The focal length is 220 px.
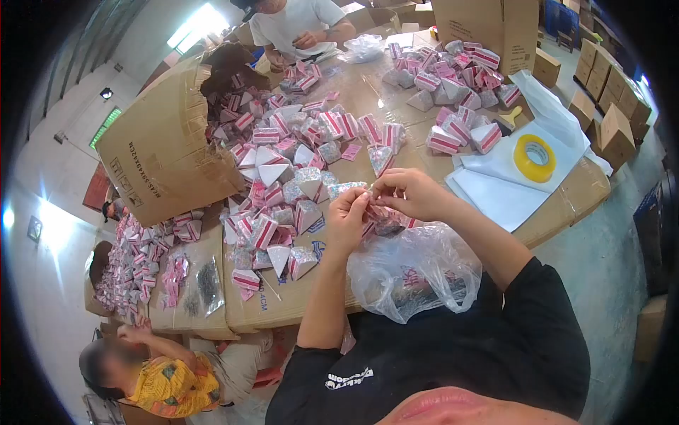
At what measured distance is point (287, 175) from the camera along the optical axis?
626 millimetres

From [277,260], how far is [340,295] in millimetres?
241

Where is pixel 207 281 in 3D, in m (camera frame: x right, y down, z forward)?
(-0.526, 0.216, 0.696)

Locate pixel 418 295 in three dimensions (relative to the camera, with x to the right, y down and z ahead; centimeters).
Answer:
(15.2, 14.5, 41.4)

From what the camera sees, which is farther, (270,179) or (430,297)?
(270,179)

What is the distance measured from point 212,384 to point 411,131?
1220 millimetres

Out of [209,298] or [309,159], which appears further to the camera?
[209,298]

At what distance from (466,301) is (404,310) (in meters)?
0.137

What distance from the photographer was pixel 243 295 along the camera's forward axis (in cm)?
62.0

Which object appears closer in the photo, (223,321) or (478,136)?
(478,136)

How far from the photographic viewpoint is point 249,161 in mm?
594

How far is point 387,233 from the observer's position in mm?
504

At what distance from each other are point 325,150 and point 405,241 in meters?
0.380

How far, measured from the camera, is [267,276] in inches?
24.54

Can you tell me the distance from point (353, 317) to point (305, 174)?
48.4 centimetres

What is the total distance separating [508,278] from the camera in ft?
0.979

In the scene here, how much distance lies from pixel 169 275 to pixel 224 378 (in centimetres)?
54.3

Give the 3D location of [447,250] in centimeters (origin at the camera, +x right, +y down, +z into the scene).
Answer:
(18.9, 4.7, 36.9)

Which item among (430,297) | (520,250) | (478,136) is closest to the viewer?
(520,250)

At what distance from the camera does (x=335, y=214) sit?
0.366 m

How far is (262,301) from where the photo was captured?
23.48 inches

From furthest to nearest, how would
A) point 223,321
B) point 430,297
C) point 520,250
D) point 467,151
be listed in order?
point 223,321 > point 467,151 > point 430,297 > point 520,250

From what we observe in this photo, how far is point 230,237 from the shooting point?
0.654 metres
